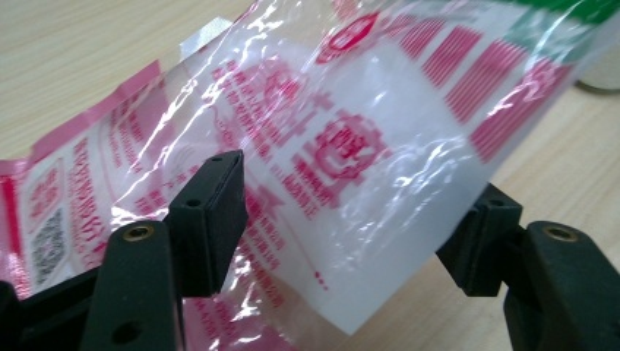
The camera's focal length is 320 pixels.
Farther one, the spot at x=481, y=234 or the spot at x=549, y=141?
The more distant is the spot at x=549, y=141.
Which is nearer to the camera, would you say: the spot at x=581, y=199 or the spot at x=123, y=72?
Looks like the spot at x=581, y=199.
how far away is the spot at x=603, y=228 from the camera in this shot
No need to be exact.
It's 136mm away.
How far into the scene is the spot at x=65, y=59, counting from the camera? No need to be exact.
Estimated at 224mm.
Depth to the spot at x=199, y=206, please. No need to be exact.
Its depth is about 70mm.
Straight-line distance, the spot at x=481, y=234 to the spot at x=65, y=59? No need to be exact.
Looks like 279mm.
